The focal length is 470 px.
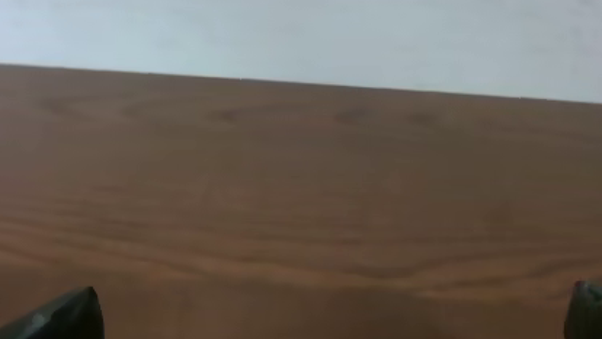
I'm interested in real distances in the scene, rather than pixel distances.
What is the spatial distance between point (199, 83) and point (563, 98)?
0.45m

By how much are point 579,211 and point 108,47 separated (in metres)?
0.56

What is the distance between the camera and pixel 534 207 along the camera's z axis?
39.7 cm

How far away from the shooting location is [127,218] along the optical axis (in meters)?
0.38

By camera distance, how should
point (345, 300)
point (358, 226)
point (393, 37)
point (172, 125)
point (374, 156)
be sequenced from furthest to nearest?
point (393, 37)
point (172, 125)
point (374, 156)
point (358, 226)
point (345, 300)

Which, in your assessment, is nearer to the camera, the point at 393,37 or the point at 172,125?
the point at 172,125

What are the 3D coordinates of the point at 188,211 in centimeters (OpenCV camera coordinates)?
(-8.9, 3.3, 38.4)

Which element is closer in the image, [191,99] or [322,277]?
[322,277]

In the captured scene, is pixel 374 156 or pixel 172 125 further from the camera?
pixel 172 125

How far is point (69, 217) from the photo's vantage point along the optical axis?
37.8cm

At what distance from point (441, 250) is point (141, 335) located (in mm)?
212

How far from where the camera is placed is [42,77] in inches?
23.50

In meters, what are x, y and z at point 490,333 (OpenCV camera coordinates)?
(0.119, 0.102, 0.290)

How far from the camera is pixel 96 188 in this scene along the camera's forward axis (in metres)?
0.41

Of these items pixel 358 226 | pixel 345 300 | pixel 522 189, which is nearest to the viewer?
pixel 345 300

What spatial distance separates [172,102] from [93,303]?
1.549ft

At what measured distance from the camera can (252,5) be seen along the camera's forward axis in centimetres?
54.8

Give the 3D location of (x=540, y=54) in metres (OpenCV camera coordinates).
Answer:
(0.281, -0.135, 0.530)

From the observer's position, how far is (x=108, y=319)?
0.979ft

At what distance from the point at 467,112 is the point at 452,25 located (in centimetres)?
10.3

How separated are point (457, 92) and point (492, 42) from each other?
2.79 inches

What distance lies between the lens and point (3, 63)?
63.1 cm

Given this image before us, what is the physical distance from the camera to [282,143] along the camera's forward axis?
1.566 ft
